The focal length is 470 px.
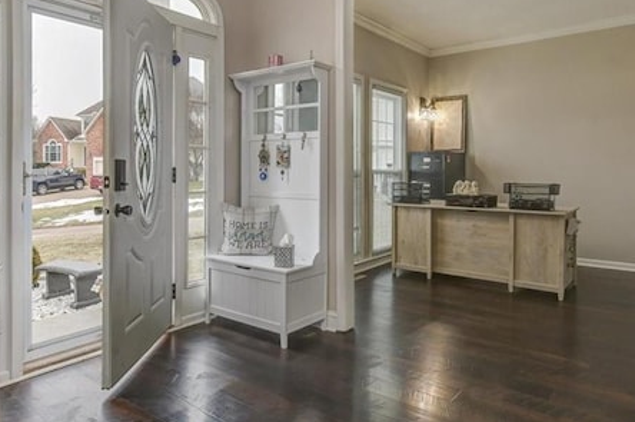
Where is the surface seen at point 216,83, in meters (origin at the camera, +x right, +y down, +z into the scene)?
(-0.77, -0.97, 3.51)

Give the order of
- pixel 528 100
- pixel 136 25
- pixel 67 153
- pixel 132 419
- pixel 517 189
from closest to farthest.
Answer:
pixel 132 419 < pixel 136 25 < pixel 67 153 < pixel 517 189 < pixel 528 100

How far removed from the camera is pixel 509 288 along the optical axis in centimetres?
449

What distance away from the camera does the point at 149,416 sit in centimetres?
216

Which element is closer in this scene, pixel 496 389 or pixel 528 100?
pixel 496 389

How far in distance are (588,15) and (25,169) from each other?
5.69 m

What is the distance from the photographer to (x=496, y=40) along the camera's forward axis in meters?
6.10

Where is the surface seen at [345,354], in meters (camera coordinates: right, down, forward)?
(0.17, 0.88, 2.94)

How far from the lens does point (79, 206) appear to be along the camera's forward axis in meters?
3.27

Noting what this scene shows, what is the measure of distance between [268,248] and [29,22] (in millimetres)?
2015

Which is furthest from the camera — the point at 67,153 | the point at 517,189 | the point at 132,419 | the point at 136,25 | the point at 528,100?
the point at 528,100

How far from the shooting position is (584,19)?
5.32 m

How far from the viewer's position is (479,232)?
4.76 metres

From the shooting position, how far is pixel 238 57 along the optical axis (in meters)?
3.68

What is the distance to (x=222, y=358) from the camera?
2.83 meters

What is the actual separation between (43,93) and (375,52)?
3843mm

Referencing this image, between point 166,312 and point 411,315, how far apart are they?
6.10 feet

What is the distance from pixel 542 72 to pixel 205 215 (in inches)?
186

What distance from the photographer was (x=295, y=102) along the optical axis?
3.43 m

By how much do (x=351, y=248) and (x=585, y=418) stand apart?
167 centimetres

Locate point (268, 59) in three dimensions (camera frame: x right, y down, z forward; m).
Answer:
(-0.39, -1.20, 3.65)

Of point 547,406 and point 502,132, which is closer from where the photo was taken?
point 547,406
